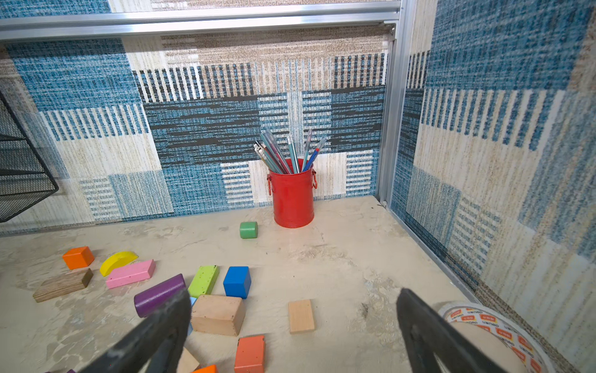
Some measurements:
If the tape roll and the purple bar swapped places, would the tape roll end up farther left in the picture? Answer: yes
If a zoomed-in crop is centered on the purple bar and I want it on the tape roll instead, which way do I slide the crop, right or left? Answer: right
